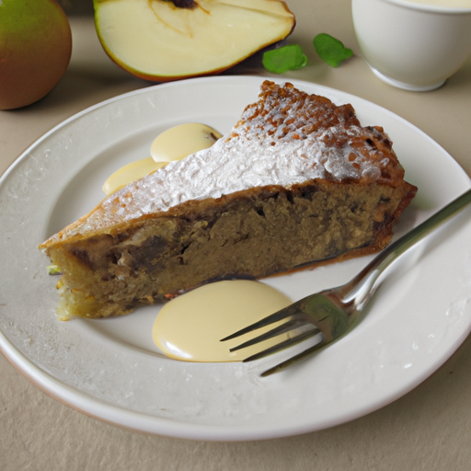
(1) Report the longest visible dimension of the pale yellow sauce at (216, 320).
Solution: around 1.9 inches
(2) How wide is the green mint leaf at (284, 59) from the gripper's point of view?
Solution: around 0.5 inches
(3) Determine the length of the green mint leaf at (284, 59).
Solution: around 0.8 inches
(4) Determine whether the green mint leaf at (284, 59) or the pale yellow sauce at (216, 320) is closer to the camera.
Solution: the pale yellow sauce
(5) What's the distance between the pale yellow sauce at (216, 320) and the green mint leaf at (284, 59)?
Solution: around 6.4 inches
